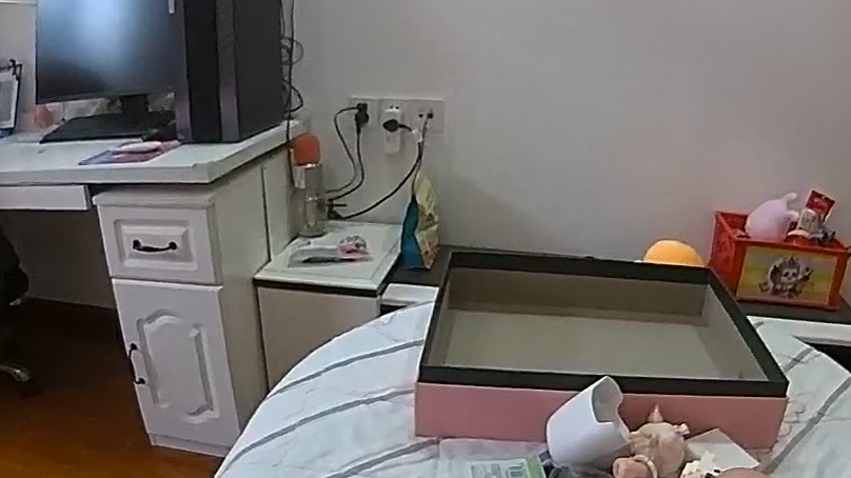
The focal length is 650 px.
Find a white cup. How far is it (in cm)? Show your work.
Pixel: (584, 435)
Edge pixels: (580, 392), (592, 465)
Span in pixels = sqrt((592 - 580)^2 + (465 - 392)^2) = 74 px
Real span: about 5.0 cm
Distance from the camera = focal length * real span / span in pixels = 650 * 5.0 / 74 = 43.9 cm
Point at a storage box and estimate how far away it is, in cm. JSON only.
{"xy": [782, 274], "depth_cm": 141.0}
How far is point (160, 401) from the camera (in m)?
1.470
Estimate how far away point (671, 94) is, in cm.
150.4
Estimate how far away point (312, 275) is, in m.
1.466
